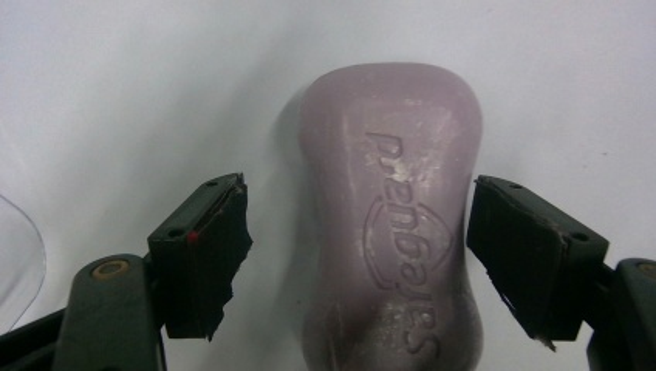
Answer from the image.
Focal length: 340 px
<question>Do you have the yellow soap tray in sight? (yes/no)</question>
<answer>no</answer>
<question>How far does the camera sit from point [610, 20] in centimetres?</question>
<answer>Estimated at 11.1 centimetres.</answer>
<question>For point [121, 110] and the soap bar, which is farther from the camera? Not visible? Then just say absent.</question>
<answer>It would be point [121, 110].</answer>
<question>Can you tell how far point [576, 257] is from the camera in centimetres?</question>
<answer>Approximately 6.2 centimetres.</answer>
